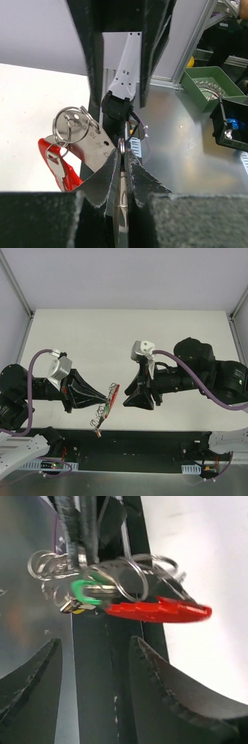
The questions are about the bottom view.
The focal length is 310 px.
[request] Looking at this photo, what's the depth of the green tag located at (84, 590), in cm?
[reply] Approx. 18.4 centimetres
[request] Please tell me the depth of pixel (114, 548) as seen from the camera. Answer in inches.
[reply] Approx. 23.0 inches
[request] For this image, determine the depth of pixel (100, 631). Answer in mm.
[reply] Approx. 570 millimetres
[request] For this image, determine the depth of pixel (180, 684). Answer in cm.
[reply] Approx. 9.1 centimetres
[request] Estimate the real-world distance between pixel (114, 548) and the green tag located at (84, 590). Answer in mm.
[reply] Approx. 417 millimetres
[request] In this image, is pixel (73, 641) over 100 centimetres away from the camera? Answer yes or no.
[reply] No
